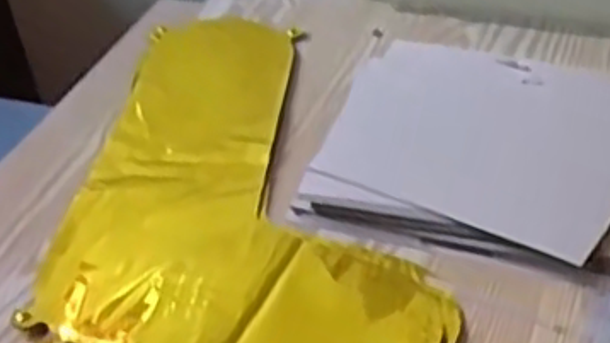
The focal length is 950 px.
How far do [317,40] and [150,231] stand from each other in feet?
0.842

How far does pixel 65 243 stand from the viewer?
2.029 ft

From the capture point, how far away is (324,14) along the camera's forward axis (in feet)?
2.808

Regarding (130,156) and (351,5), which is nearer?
(130,156)

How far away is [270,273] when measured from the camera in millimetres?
580

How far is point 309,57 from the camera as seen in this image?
2.570 ft

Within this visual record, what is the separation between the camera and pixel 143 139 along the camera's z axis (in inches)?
28.29

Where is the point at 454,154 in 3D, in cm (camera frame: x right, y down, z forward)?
(10.0, -1.1, 63.7)

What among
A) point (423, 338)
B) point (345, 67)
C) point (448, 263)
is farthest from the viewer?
point (345, 67)

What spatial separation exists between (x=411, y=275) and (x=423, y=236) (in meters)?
0.035

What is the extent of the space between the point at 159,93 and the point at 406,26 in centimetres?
22.4

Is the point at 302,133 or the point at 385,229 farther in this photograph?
the point at 302,133

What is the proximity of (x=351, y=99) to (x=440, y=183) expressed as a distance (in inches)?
4.14

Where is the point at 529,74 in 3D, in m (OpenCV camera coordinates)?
(0.165, -0.071, 0.699)

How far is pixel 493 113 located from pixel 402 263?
0.143 m

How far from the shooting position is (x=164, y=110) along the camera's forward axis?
74.2 centimetres

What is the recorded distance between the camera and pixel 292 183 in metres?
0.656

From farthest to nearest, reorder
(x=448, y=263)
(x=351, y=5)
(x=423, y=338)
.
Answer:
(x=351, y=5) → (x=448, y=263) → (x=423, y=338)

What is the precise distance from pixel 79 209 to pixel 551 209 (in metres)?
0.312

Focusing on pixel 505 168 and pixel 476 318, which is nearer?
pixel 476 318

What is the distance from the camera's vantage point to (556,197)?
0.601 m

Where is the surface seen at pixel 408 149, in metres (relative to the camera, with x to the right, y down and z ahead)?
(0.070, -0.015, 0.643)

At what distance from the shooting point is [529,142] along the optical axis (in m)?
0.637
